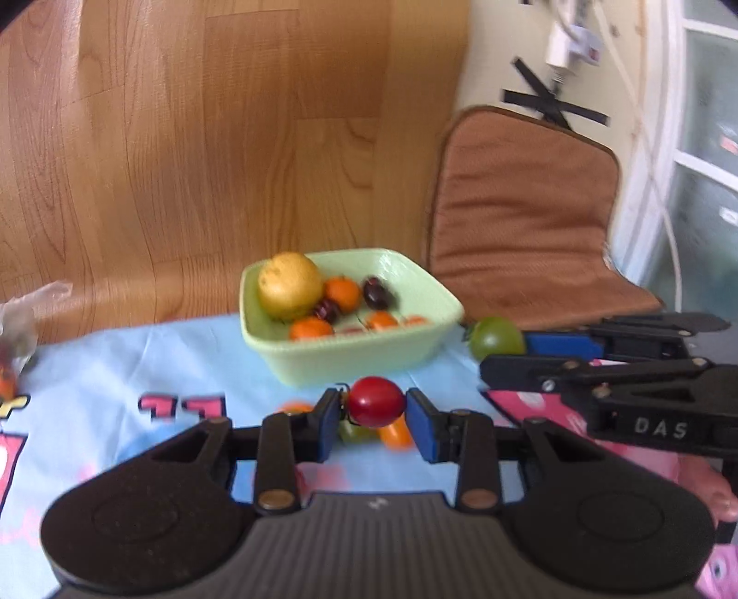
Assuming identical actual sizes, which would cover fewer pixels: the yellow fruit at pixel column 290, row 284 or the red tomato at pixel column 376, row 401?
The yellow fruit
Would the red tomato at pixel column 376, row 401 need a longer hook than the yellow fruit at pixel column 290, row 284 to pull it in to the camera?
No
